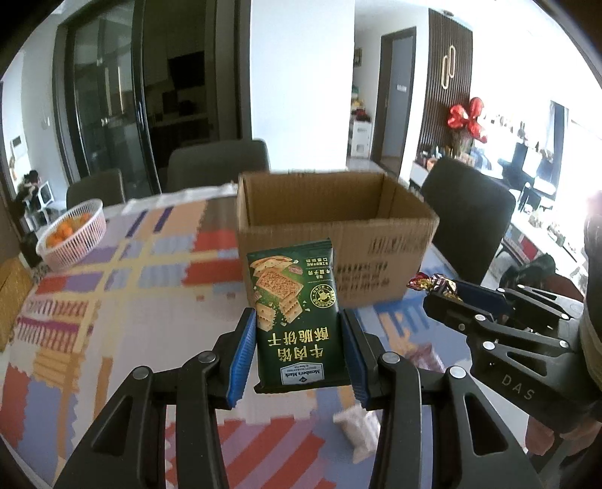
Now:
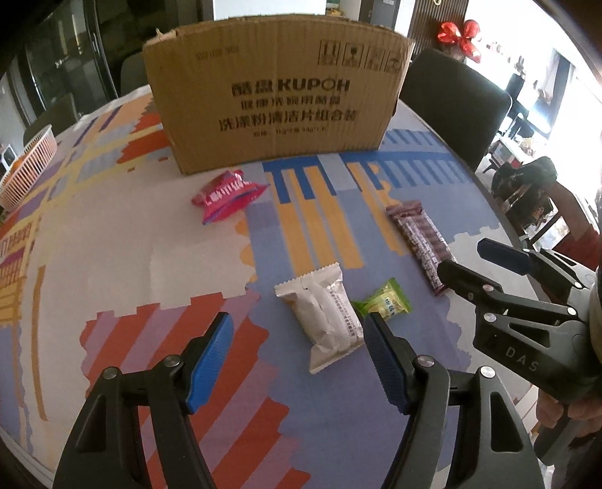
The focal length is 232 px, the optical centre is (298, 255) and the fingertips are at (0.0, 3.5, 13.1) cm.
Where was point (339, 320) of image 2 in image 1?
[372, 434]
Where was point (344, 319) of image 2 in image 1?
[374, 432]
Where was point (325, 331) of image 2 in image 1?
[364, 441]
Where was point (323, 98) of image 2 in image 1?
[368, 275]
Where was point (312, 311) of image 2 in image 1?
[356, 431]
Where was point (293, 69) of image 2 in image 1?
[350, 258]
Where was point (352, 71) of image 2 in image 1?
[391, 255]
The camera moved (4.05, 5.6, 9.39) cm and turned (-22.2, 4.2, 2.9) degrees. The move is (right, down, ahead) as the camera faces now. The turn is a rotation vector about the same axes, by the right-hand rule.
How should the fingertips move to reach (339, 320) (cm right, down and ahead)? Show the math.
Same point in image 1: (372, 434)
Lens distortion: too large to triangulate
Estimated depth ≈ 13.2 cm
Right of the camera = (x − centre x) × depth / focal length = (339 − 298) × 13.2 / 232 = 2.3 cm
Down from the camera = (y − centre y) × depth / focal length = (320 − 255) × 13.2 / 232 = 3.7 cm
From the fingertips = (right, down, depth) − fingertips = (2.3, 3.7, 13.2) − (0.0, 3.5, 13.1) = (2.3, 0.2, 0.1) cm
Is that point where the fingertips would close? maybe
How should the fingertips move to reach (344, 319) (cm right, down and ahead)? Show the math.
Same point in image 1: (374, 432)
Lens distortion: too large to triangulate
Estimated depth ≈ 13.3 cm
Right of the camera = (x − centre x) × depth / focal length = (344 − 298) × 13.3 / 232 = 2.6 cm
Down from the camera = (y − centre y) × depth / focal length = (319 − 255) × 13.3 / 232 = 3.7 cm
From the fingertips = (right, down, depth) − fingertips = (2.6, 3.7, 13.3) − (0.0, 3.5, 13.1) = (2.6, 0.2, 0.2) cm
Is that point where the fingertips would close? maybe
